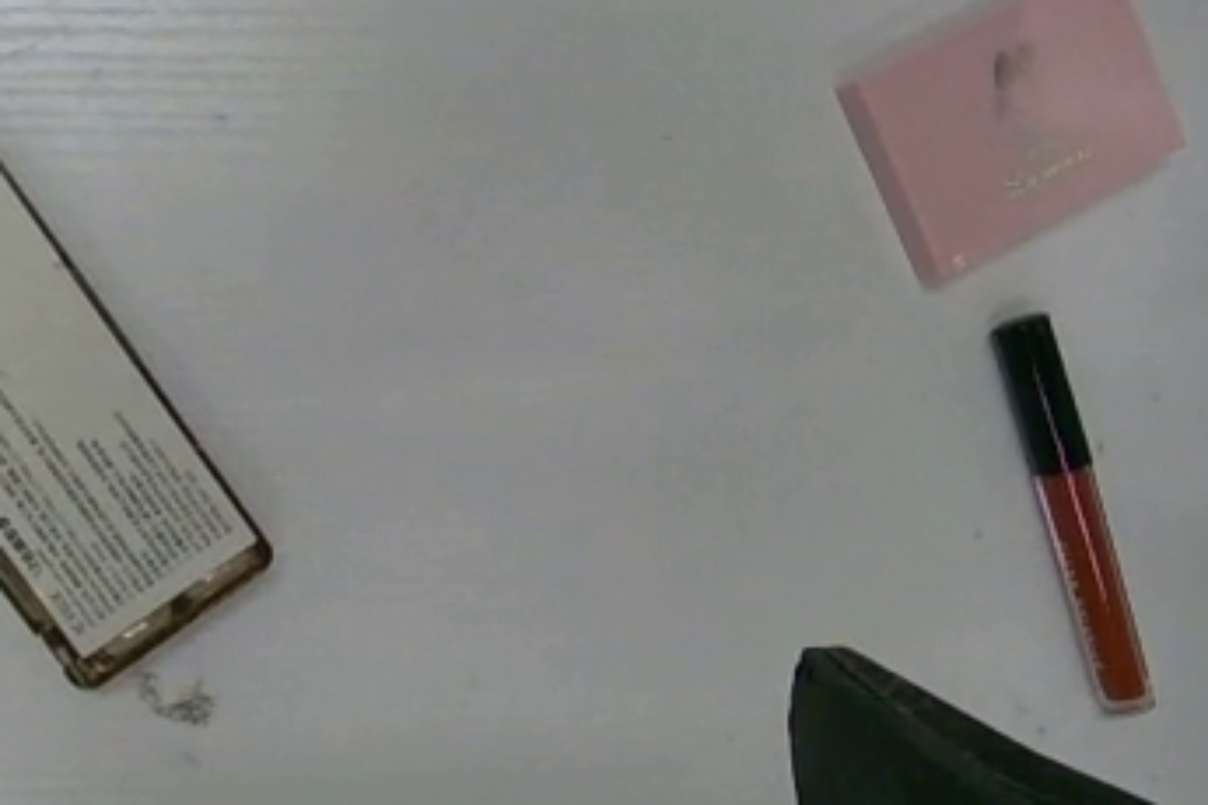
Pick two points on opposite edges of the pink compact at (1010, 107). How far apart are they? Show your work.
Actual size ≈ 5.3 cm
Edge pixels: (967, 20), (1066, 217)
Size in pixels = √((1066 - 967)² + (217 - 20)²) = 220 px
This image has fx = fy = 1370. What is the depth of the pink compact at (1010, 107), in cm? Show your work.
Depth = focal length · actual size / size in pixels = 1370 · 5.3 / 220 = 33.0 cm
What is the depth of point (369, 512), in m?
0.309
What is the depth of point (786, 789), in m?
0.334
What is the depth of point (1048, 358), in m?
0.327
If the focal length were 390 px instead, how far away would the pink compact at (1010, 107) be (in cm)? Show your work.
Depth = focal length · actual size / size in pixels = 390 · 5.3 / 220 = 9.4 cm
